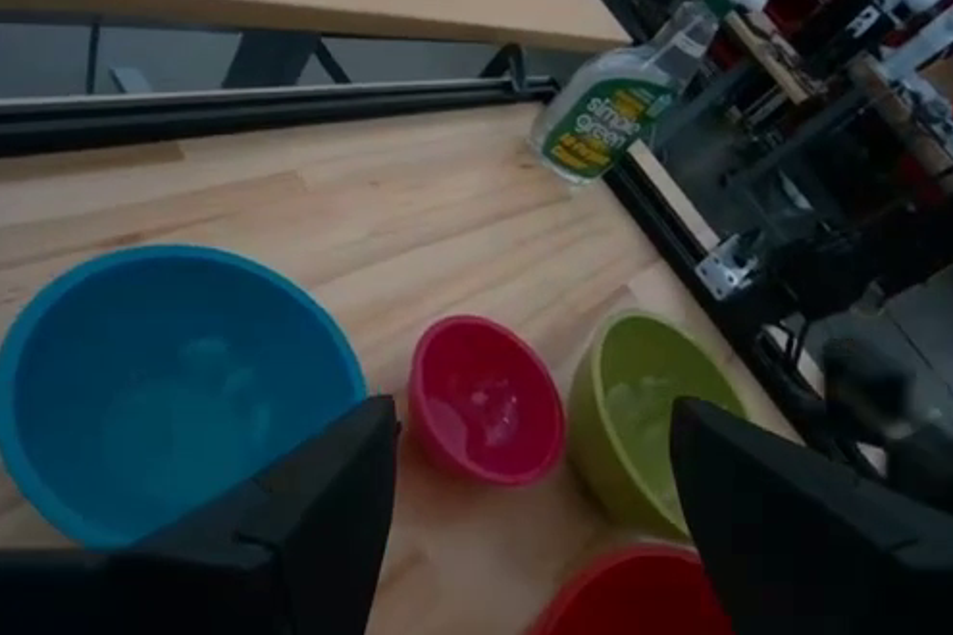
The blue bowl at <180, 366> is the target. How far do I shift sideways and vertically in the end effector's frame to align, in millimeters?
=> 172 mm to the left, 76 mm down
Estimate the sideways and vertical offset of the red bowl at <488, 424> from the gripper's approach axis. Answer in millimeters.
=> 13 mm to the left, 157 mm down
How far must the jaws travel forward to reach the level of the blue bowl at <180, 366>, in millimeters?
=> 198 mm
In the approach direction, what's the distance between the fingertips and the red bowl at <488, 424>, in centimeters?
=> 28.3 cm
